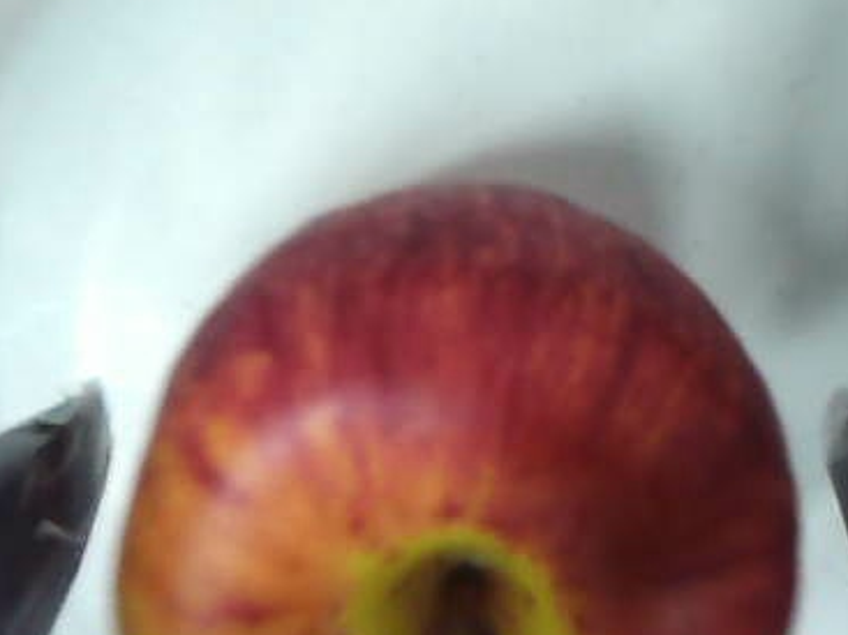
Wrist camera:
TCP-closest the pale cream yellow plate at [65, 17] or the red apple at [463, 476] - The red apple
